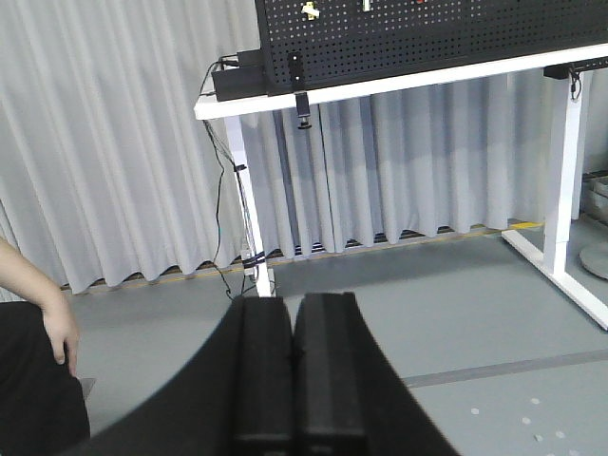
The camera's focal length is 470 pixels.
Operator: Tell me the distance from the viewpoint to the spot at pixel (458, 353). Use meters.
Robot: About 1.42 m.
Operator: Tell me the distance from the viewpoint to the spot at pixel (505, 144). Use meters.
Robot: About 1.91 m.
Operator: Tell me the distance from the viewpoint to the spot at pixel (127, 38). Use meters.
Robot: About 1.68 m.
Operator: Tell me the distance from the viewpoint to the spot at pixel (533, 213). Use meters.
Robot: About 2.08 m.
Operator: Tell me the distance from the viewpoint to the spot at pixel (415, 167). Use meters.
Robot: About 1.97 m.
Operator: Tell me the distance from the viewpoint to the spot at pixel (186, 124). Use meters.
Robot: About 1.82 m.
